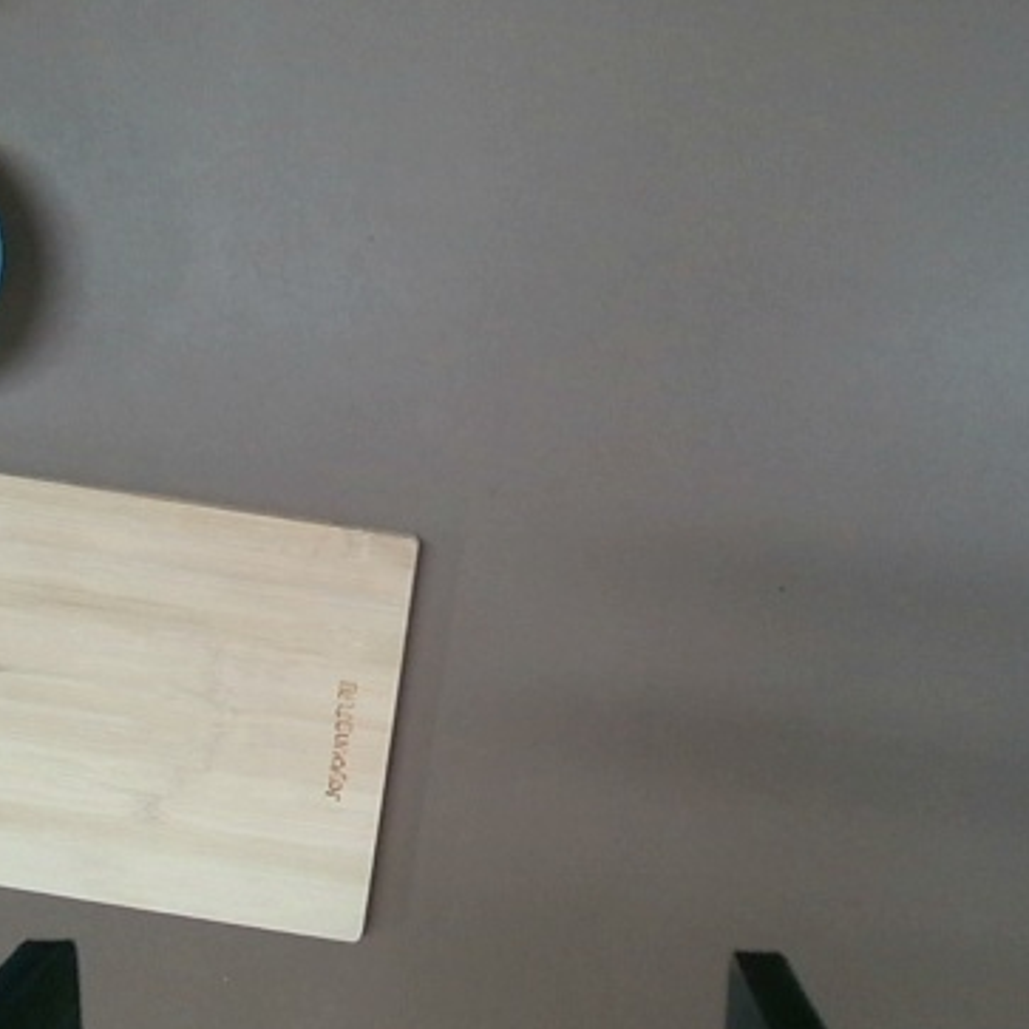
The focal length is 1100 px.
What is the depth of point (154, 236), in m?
0.572
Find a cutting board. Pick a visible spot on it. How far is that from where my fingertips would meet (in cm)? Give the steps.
Where the fingertips would meet: at (404, 1011), depth: about 16.4 cm
Cutting board: at (111, 687), depth: about 60.8 cm
Ahead = object depth - fingertip depth = 60.8 - 16.4 = 44.4 cm
Right of the fingertips: about -19.0 cm
Down from the fingertips: about -1.2 cm
Distance = sqrt(ahead^2 + right^2 + down^2) = sqrt(44.4^2 + (-19.0)^2 + (-1.2)^2) = 48.3 cm
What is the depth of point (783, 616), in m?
0.606
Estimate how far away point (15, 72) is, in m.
0.558
